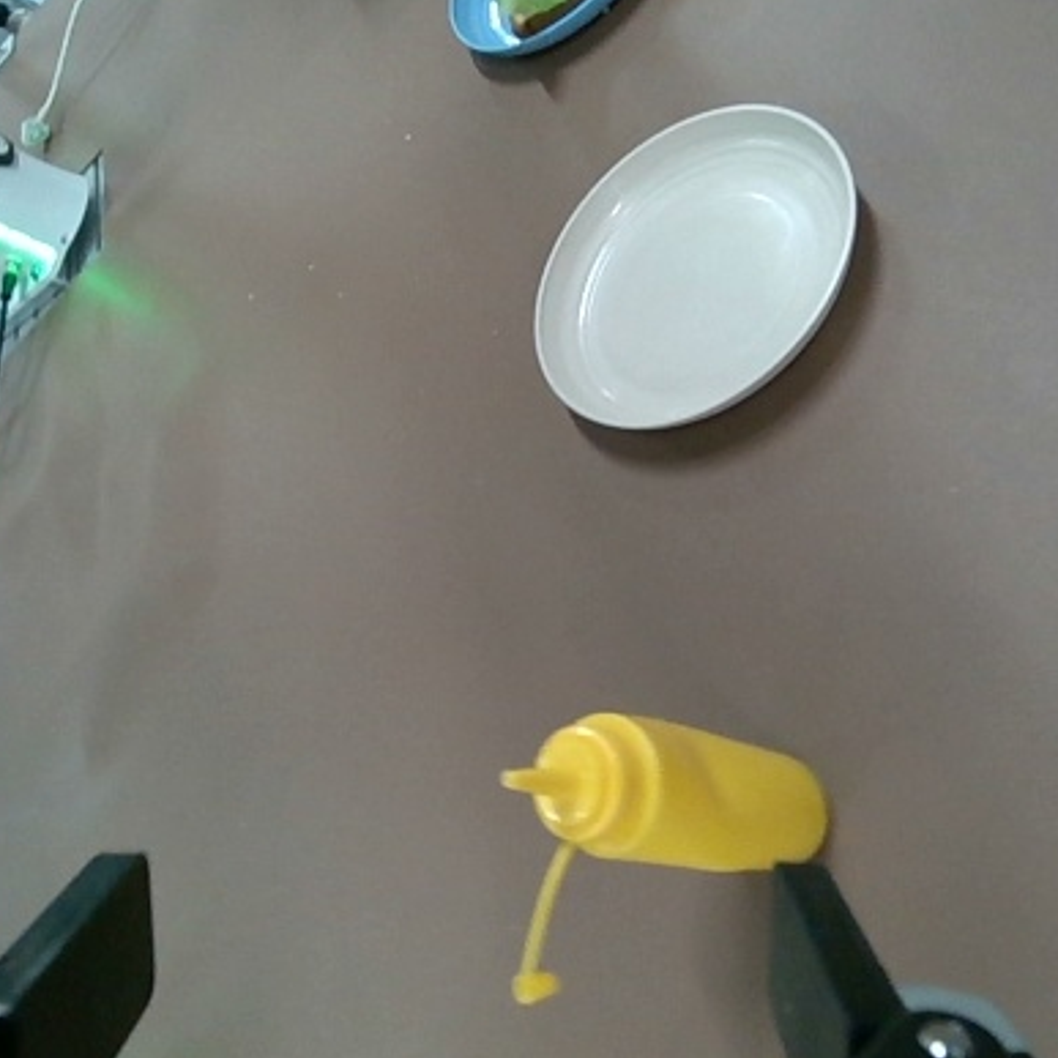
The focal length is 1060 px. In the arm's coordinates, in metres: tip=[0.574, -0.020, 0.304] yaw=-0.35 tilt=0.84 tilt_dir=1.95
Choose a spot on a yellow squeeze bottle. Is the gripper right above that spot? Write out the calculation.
Yellow squeeze bottle: pixel (627, 788)
Going straight down, the gripper lands at: (1013, 965)
Error right in the image: about -0.073 m
Error up in the image: about 0.052 m
Image right, in the arm's axes = (cos(yaw), sin(yaw)) = (cos(-0.35), sin(-0.35)) = (0.939, -0.343)
Image up, in the arm's axes = (-sin(yaw), cos(yaw)) = (0.343, 0.939)
Move = error right * image right + error up * image up = -0.073 * (0.939, -0.343) + 0.052 * (0.343, 0.939) = (-0.051, 0.074) m
New position = tip + move = (0.574, -0.020) + (-0.051, 0.074) = (0.523, 0.054) m
Length of the move = sqrt((-0.051)^2 + 0.074^2) = 0.090 m
Lined up (within 0.02 m)? 0.090 >= 0.02, so no
